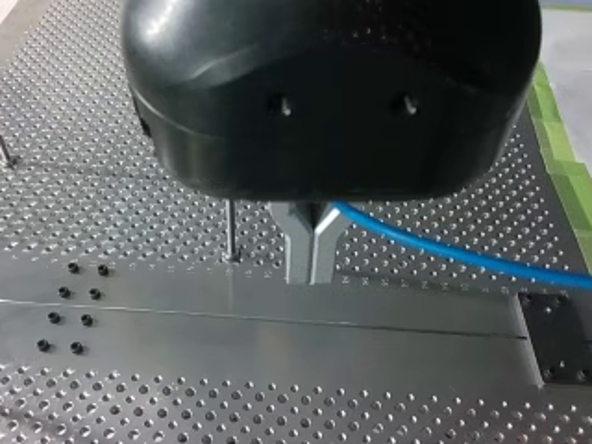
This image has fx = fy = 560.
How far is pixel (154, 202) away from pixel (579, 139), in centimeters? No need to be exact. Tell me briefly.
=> Best guess: 56 centimetres.
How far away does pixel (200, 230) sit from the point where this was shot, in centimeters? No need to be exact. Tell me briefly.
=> Close to 61 centimetres.
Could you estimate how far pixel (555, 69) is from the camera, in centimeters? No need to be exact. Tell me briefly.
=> It's 90 centimetres away.
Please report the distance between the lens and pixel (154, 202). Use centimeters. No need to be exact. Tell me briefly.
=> I'd estimate 64 centimetres.
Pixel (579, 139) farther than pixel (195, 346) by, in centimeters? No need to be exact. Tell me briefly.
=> Just about 26 centimetres.
